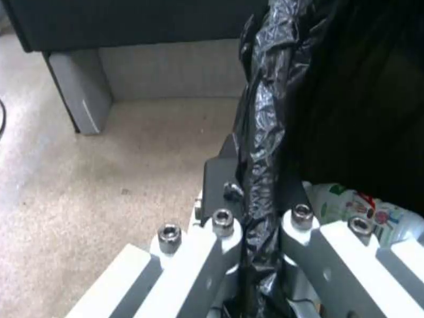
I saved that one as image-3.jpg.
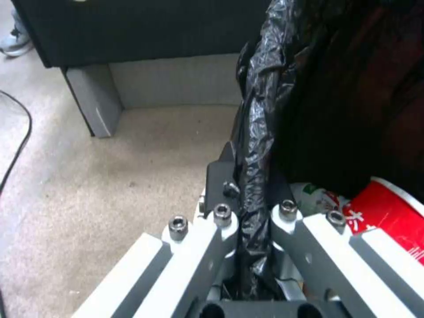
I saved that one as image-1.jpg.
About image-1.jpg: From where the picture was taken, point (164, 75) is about 64.8 cm away.
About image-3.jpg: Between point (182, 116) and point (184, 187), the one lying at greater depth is point (182, 116).
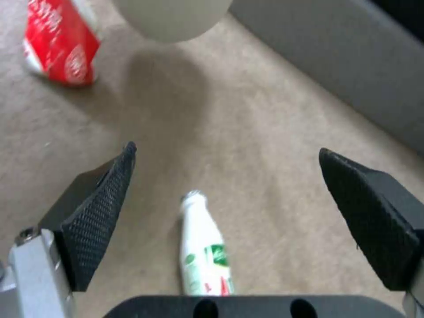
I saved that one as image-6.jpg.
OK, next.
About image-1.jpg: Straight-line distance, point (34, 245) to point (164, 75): 45.3 cm.
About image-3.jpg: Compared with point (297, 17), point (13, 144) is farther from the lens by 56.9 cm.
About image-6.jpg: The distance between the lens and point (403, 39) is 49.0 cm.
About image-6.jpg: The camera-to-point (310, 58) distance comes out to 57.5 cm.
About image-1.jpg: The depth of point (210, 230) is 8.4 cm.
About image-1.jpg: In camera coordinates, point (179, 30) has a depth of 46.7 cm.
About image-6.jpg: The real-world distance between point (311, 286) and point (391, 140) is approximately 49.9 cm.
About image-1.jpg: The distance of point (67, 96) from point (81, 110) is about 27.4 cm.
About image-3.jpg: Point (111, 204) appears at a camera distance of 53.8 cm.
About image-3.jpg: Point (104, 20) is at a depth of 49.1 cm.
